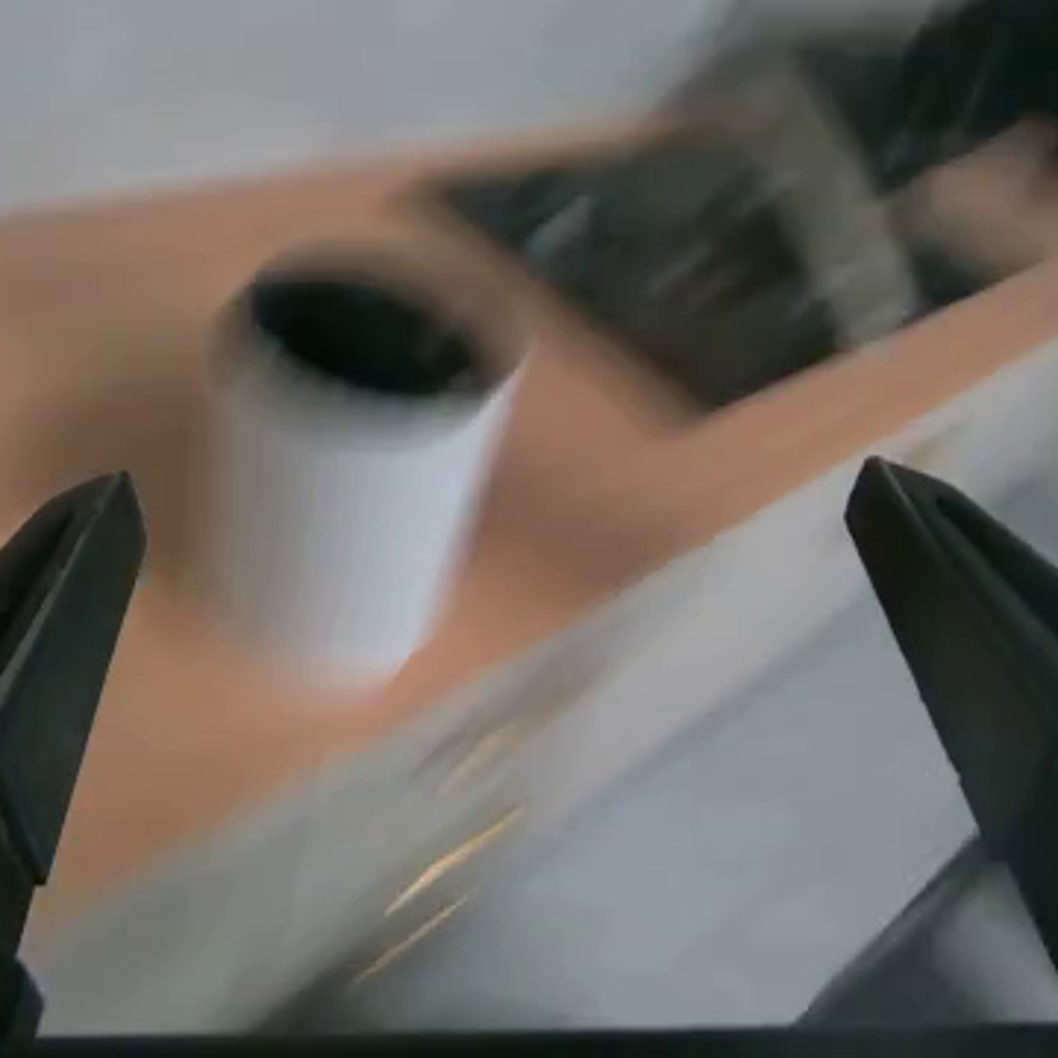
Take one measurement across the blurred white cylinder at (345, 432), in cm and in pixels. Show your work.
Real size ≈ 20.1 cm
Opposite edges: (271, 648), (393, 293)
Apparent size = √((393 − 271)² + (648 − 293)²) = 375 px
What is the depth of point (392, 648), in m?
0.543
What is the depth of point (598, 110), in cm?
132.8
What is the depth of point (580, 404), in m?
0.830
